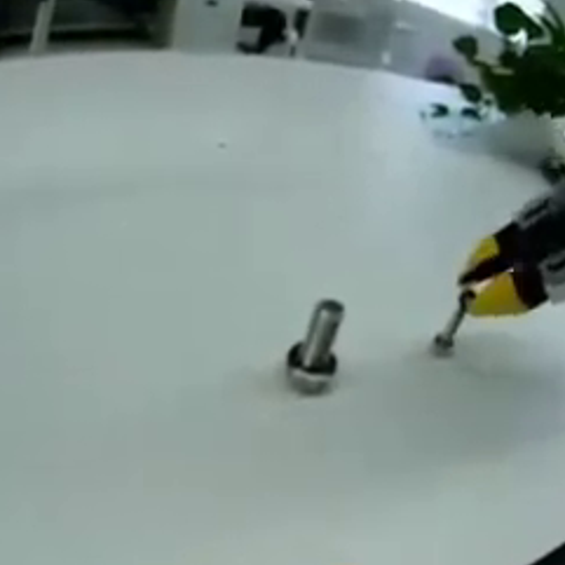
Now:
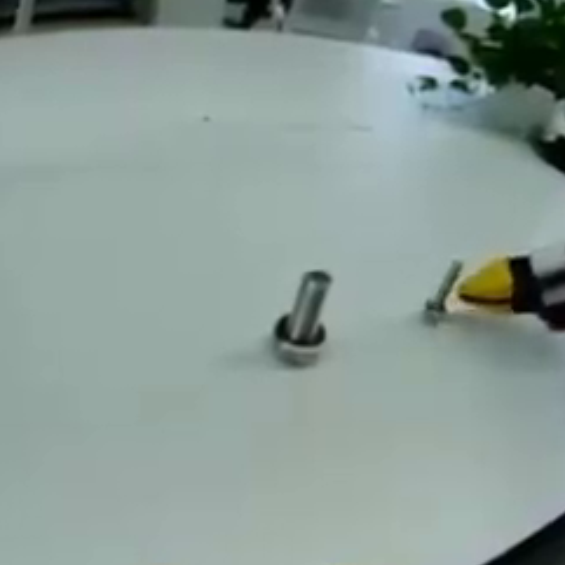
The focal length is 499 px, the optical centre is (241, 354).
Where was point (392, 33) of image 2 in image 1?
[405, 60]
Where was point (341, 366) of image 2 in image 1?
[353, 394]
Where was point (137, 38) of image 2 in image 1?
[152, 61]
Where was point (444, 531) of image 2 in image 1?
[451, 556]
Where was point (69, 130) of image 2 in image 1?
[85, 153]
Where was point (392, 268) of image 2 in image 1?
[404, 297]
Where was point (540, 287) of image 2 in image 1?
moved
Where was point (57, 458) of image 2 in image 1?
[71, 479]
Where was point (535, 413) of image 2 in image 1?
[543, 441]
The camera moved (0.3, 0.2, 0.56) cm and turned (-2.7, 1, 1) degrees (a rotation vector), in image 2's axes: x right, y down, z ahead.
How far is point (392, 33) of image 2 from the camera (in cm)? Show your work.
In image 1: (405, 60)
Lens distortion: too large to triangulate
Depth ≈ 296.9 cm
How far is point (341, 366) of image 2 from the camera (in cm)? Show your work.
In image 1: (353, 394)
Lens distortion: small
With the camera's turn undone = (353, 394) rotated by (2.7, -1, -1) degrees = (344, 368)
Parallax in x = 344 - 341 = 3 px, too small to triangulate
Depth ≈ 35.1 cm
